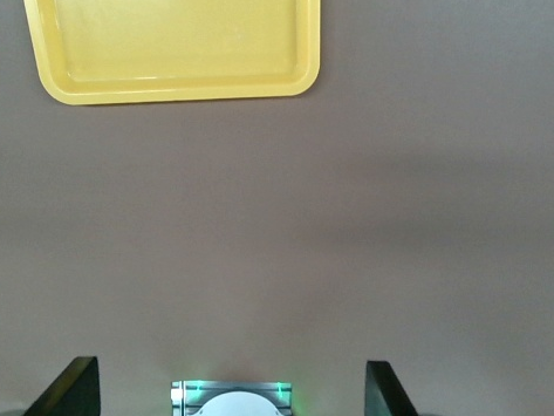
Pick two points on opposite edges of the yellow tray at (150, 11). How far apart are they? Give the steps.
True size ~ 33.3 cm
Edges: (27, 12), (319, 12)
Apparent size = 319 - 27 = 292 px
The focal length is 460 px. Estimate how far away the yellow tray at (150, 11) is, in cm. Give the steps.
Depth = focal length * true size / apparent size = 460 * 33.3 / 292 = 52.5 cm
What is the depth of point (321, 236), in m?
0.653
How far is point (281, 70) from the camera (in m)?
0.572
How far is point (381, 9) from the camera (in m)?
0.549
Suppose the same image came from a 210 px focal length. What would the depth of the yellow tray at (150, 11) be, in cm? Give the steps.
Depth = focal length * true size / apparent size = 210 * 33.3 / 292 = 23.9 cm
